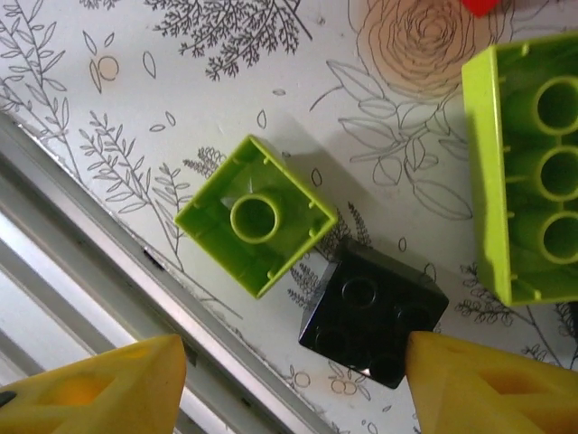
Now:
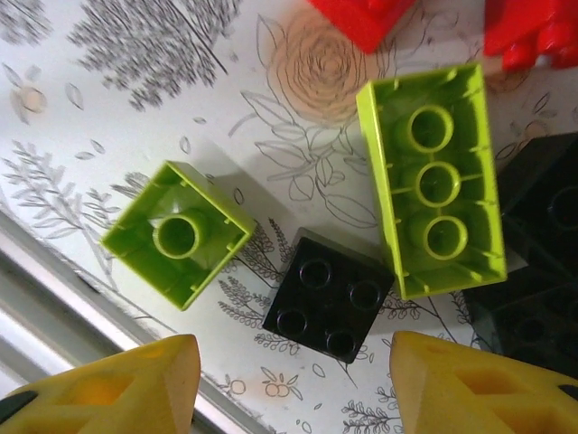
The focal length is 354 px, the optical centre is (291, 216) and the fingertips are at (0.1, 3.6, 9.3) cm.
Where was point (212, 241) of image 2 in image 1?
[287, 226]
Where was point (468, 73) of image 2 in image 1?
out of view
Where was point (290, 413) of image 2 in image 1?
[356, 412]
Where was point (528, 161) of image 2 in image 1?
out of view
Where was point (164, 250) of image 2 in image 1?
[240, 232]
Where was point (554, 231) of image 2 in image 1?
out of view
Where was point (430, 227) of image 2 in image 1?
[548, 224]
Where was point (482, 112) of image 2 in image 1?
out of view
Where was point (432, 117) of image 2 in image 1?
[563, 92]
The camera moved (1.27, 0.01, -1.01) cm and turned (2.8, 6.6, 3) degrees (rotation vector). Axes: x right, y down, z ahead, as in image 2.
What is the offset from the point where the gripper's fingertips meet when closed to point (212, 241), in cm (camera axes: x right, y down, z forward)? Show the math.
Match in image 1: (287, 226)
Lens distortion: small
Without the rotation = (287, 226) rotated by (-2.8, -6.6, -3) degrees = (247, 245)
Disparity in x = 247 - 212 = 35 px
Pixels from centre = 247 - 291 = -44 px
Depth = (focal length × move right - pixels from centre × move ahead) / disparity = (354 × 1.27 - (-44) × (-1.01)) / 35 = (449.58 - 44.44) / 35 = 405.14 / 35 = 11.6 cm
Right of the camera = (x - centre x) × depth / focal length = (212 - 291) × 11.6 / 354 = -2.6 cm
Down from the camera = (y - centre y) × depth / focal length = (241 - 216) × 11.6 / 354 = 0.8 cm
From the fingertips = (right, down, depth) - fingertips = (-2.6, 0.8, 11.6) - (0.1, 3.6, 9.3) = (-2.7, -2.8, 2.3) cm
Between the fingers? no
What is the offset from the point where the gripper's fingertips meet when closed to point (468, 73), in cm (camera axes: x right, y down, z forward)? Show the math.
Match in image 1: out of view, so can't triangulate
Estimated depth ≈ 9.8 cm
Right of the camera = (x - centre x) × depth / focal length = (468 - 291) × 9.8 / 354 = 4.9 cm
Down from the camera = (y - centre y) × depth / focal length = (73 - 216) × 9.8 / 354 = -4.0 cm
From the fingertips = (right, down, depth) - fingertips = (4.9, -4.0, 9.8) - (0.1, 3.6, 9.3) = (4.8, -7.6, 0.5) cm
Between the fingers? no
